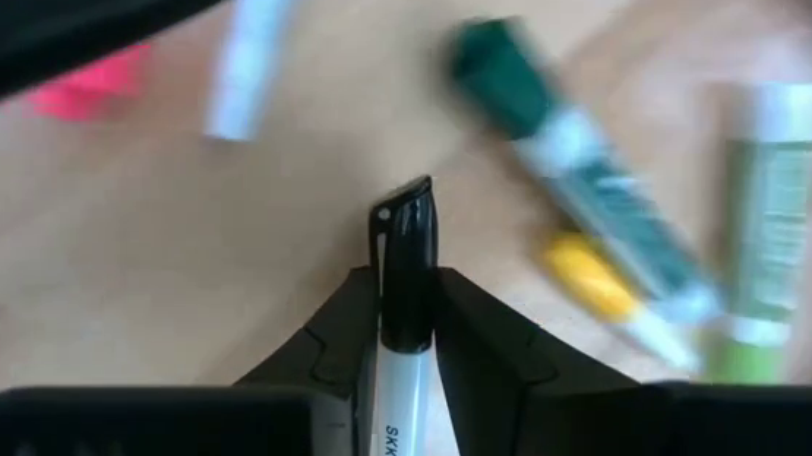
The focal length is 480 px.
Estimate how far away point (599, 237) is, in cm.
12.8
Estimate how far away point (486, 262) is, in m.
0.132
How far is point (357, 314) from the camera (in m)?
0.080
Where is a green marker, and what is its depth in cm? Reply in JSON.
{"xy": [564, 149], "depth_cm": 11.3}
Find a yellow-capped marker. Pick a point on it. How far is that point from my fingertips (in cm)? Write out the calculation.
Where the fingertips would meet: at (408, 293), depth ≈ 11.0 cm
Yellow-capped marker: at (593, 281), depth ≈ 13.6 cm
Forward = object depth − fingertip depth = 13.6 − 11.0 = 2.6 cm
Right of the fingertips ≈ 5.6 cm
Down from the fingertips ≈ 0.1 cm
Distance = √(forward² + right² + down²) = √(2.6² + 5.6² + 0.1²) = 6.2 cm
